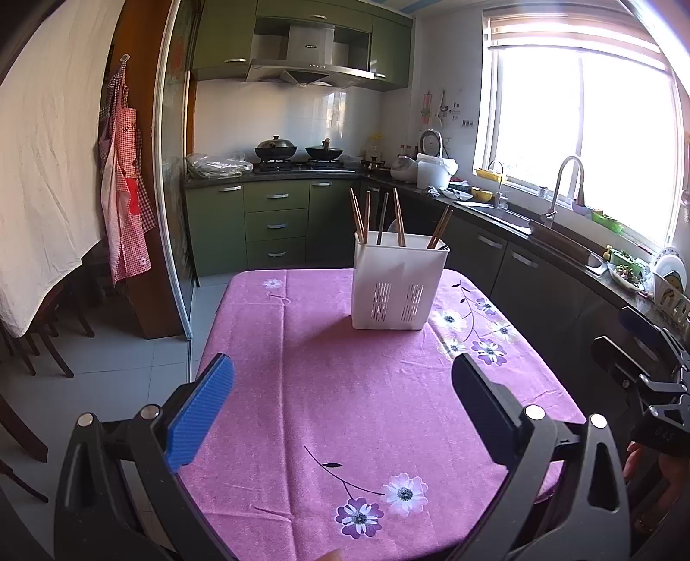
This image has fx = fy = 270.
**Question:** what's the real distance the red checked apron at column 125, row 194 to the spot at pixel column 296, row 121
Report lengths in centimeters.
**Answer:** 163.6

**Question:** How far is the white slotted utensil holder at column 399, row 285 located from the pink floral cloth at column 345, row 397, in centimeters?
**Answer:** 18.9

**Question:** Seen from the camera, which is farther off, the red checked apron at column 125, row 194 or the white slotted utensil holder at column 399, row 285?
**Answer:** red checked apron

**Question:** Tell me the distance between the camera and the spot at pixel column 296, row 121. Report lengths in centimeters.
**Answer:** 196.9

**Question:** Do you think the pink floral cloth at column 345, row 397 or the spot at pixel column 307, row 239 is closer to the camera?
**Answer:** pink floral cloth at column 345, row 397

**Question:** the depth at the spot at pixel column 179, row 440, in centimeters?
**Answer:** 6.2

